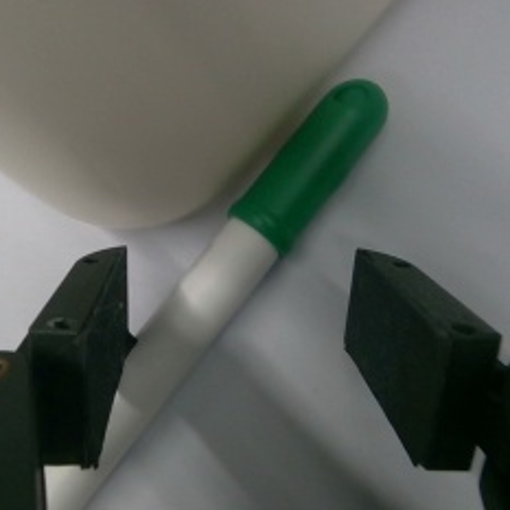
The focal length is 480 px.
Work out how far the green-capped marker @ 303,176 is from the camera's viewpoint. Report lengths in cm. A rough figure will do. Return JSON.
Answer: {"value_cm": 11}
